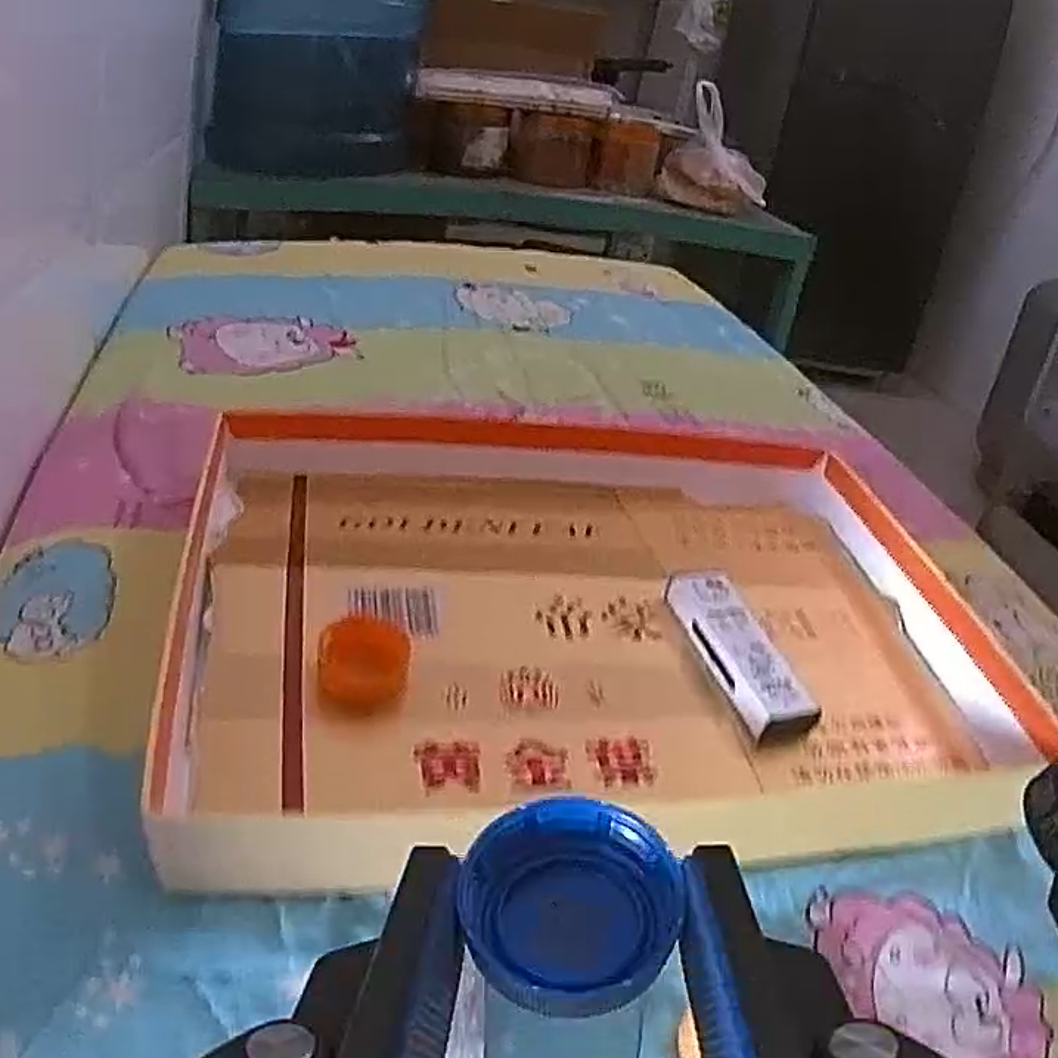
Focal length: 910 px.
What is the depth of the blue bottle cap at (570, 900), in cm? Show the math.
True size ≈ 3.1 cm
Opposite edges: (570, 797), (570, 1018)
Size in pixels = 1018 − 797 = 221 px
Distance = focal length × true size ÷ size in pixels = 910 × 3.1 ÷ 221 = 12.8 cm
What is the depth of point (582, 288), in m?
0.729
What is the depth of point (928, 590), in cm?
37.0
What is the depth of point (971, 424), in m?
2.271
